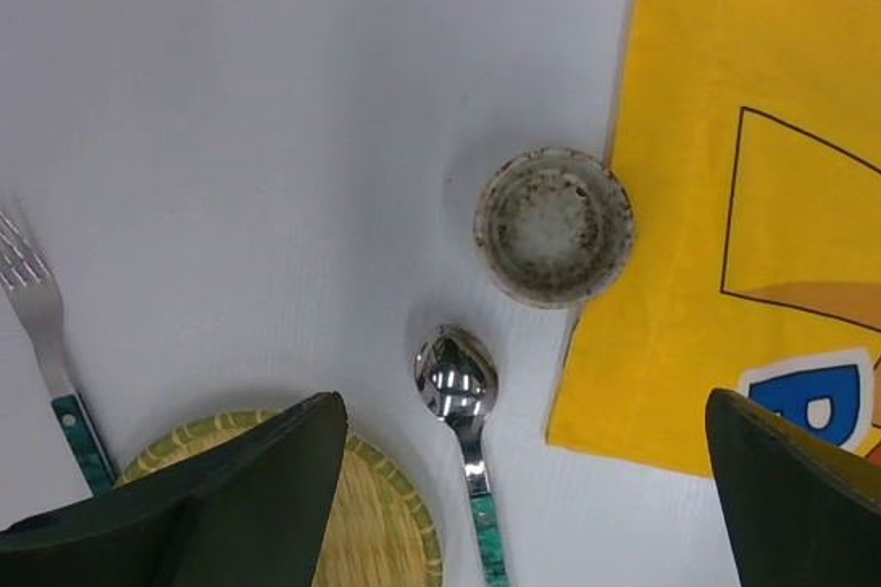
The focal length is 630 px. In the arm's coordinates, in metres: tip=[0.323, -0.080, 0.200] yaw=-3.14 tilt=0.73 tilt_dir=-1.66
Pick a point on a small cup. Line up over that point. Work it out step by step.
Small cup: at (554, 226)
Where the gripper would land: (497, 315)
Error right in the image: about 0.028 m
Error up in the image: about 0.046 m
Image right, in the arm's axes = (cos(yaw), sin(yaw)) = (cos(-3.14), sin(-3.14)) = (-1.000, -0.002)
Image up, in the arm's axes = (-sin(yaw), cos(yaw)) = (0.002, -1.000)
Move = error right * image right + error up * image up = 0.028 * (-1.000, -0.002) + 0.046 * (0.002, -1.000) = (-0.028, -0.046) m
New position = tip + move = (0.323, -0.080) + (-0.028, -0.046) = (0.295, -0.126) m
Distance to move = sqrt((-0.028)^2 + (-0.046)^2) = 0.054 m
Already lined up (within 0.02 m)? 0.054 >= 0.02, so no
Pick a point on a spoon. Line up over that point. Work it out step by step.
Spoon: at (468, 471)
Where the gripper would land: (497, 315)
Error right in the image: about -0.016 m
Error up in the image: about -0.083 m
Image right, in the arm's axes = (cos(yaw), sin(yaw)) = (cos(-3.14), sin(-3.14)) = (-1.000, -0.002)
Image up, in the arm's axes = (-sin(yaw), cos(yaw)) = (0.002, -1.000)
Move = error right * image right + error up * image up = -0.016 * (-1.000, -0.002) + (-0.083) * (0.002, -1.000) = (0.016, 0.083) m
New position = tip + move = (0.323, -0.080) + (0.016, 0.083) = (0.339, 0.003) m
Distance to move = sqrt(0.016^2 + 0.083^2) = 0.085 m
Already lined up (within 0.02 m)? 0.085 >= 0.02, so no
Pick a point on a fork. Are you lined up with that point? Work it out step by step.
Fork: at (44, 350)
Where the gripper would land: (497, 315)
Error right in the image: about -0.232 m
Error up in the image: about -0.016 m
Image right, in the arm's axes = (cos(yaw), sin(yaw)) = (cos(-3.14), sin(-3.14)) = (-1.000, -0.002)
Image up, in the arm's axes = (-sin(yaw), cos(yaw)) = (0.002, -1.000)
Move = error right * image right + error up * image up = -0.232 * (-1.000, -0.002) + (-0.016) * (0.002, -1.000) = (0.232, 0.016) m
New position = tip + move = (0.323, -0.080) + (0.232, 0.016) = (0.555, -0.064) m
Distance to move = sqrt(0.232^2 + 0.016^2) = 0.233 m
Lined up (within 0.02 m)? 0.233 >= 0.02, so no
